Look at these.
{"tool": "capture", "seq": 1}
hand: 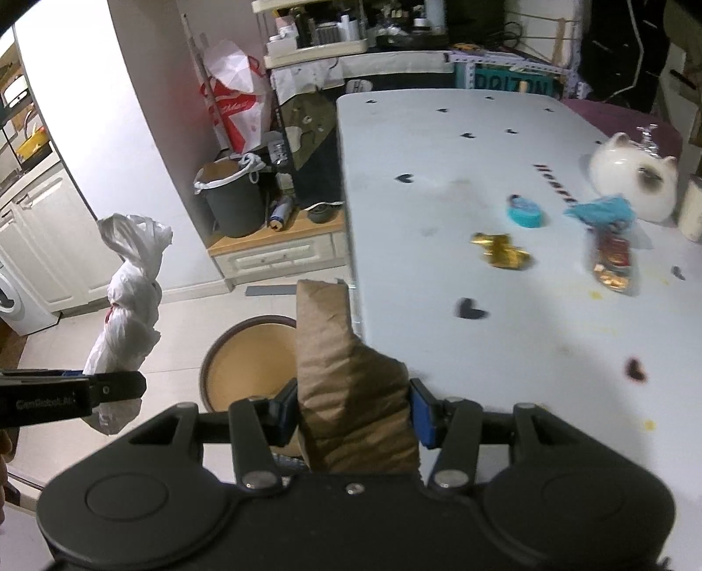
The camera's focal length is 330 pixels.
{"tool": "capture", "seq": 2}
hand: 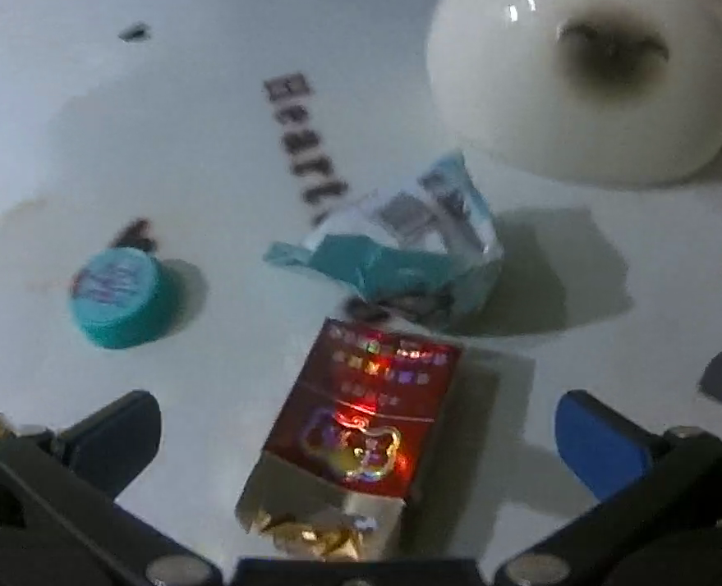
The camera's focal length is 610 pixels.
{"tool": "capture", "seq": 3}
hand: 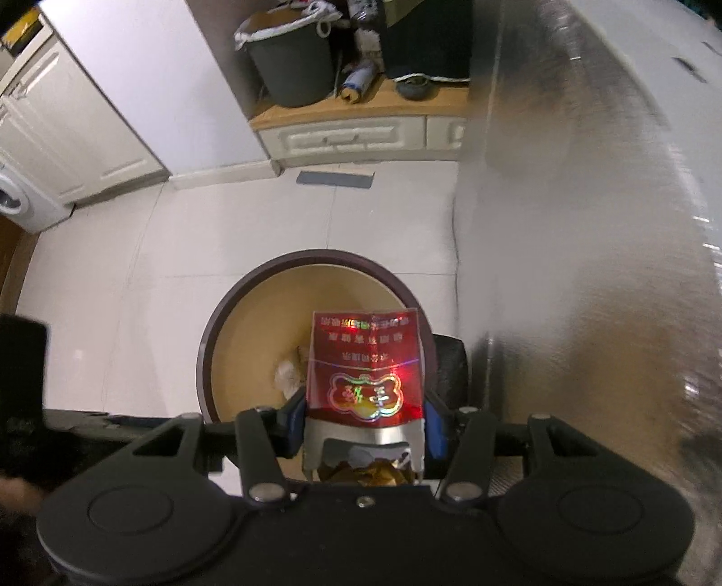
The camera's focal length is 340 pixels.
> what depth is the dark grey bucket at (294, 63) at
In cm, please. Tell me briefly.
Maybe 66.9 centimeters.
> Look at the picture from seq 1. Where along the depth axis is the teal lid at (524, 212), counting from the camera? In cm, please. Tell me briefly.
Roughly 37.7 centimeters.
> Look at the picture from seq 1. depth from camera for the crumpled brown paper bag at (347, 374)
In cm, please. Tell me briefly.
Around 11.2 centimeters.
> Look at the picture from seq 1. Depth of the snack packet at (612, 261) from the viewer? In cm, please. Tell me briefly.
The depth is 30.2 centimeters.
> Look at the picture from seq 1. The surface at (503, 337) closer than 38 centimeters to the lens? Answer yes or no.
yes
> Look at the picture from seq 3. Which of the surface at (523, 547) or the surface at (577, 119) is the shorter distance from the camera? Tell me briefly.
It's the surface at (523, 547).
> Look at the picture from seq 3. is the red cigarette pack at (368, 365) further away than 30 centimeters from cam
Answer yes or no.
no
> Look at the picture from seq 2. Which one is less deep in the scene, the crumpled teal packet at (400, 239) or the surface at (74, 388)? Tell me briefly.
Closer: the crumpled teal packet at (400, 239)
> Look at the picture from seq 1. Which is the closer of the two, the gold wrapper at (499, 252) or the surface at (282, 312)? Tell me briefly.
That's the gold wrapper at (499, 252).
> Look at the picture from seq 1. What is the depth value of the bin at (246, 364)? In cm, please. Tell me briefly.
It's 68.5 centimeters away.
